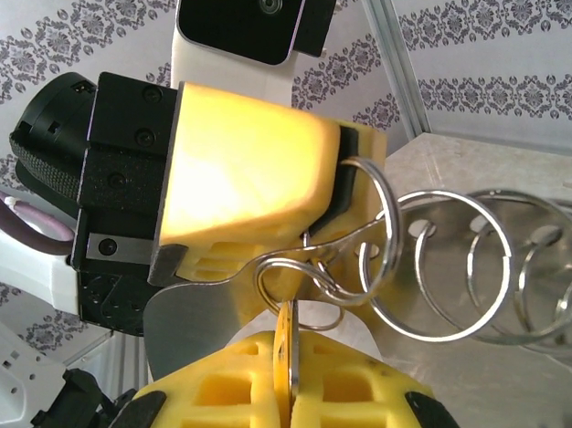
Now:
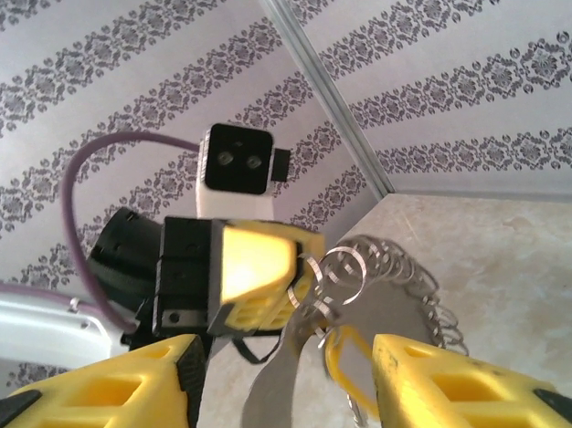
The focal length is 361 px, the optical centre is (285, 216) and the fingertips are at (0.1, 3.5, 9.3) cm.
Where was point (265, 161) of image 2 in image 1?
[290, 5]
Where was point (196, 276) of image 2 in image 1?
[151, 184]
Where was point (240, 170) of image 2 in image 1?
[247, 16]
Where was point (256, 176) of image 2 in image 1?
[272, 34]
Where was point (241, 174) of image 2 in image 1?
[248, 23]
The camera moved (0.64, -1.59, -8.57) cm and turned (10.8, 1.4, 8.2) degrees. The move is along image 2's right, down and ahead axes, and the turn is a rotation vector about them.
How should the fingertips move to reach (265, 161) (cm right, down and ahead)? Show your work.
Same point in image 1: (290, 5)
Lens distortion: small
With the camera's turn undone = (290, 5) rotated by (-10.8, -1.4, -8.2) degrees = (258, 90)
Parallax in y = 90 - 161 = -71 px
Pixels from centre = 90 - 216 = -126 px
Depth = (focal length * move down - pixels from centre * move ahead) / parallax = (361 * (-1.59) - (-126) * (-8.57)) / (-71) = (-573.99 - 1079.82) / (-71) = -1653.81 / (-71) = 23.3 cm
Right of the camera = (x - centre x) * depth / focal length = (265 - 285) * 23.3 / 361 = -1.3 cm
Down from the camera = (y - centre y) * depth / focal length = (161 - 216) * 23.3 / 361 = -3.5 cm
Offset = (right, down, depth) - fingertips = (-1.3, -3.5, 23.3) - (0.1, 3.5, 9.3) = (-1.4, -7.0, 14.0) cm
Between the fingers? no
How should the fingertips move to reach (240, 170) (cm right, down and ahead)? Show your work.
Same point in image 1: (247, 16)
Lens distortion: small
With the camera's turn undone = (247, 16) rotated by (-10.8, -1.4, -8.2) degrees = (220, 104)
Parallax in y = 104 - 170 = -66 px
Pixels from centre = 104 - 216 = -112 px
Depth = (focal length * move down - pixels from centre * move ahead) / parallax = (361 * (-1.59) - (-112) * (-8.57)) / (-66) = (-573.99 - 959.84) / (-66) = -1533.83 / (-66) = 23.2 cm
Right of the camera = (x - centre x) * depth / focal length = (240 - 285) * 23.2 / 361 = -2.9 cm
Down from the camera = (y - centre y) * depth / focal length = (170 - 216) * 23.2 / 361 = -3.0 cm
Offset = (right, down, depth) - fingertips = (-2.9, -3.0, 23.2) - (0.1, 3.5, 9.3) = (-3.0, -6.5, 13.9) cm
Between the fingers? no
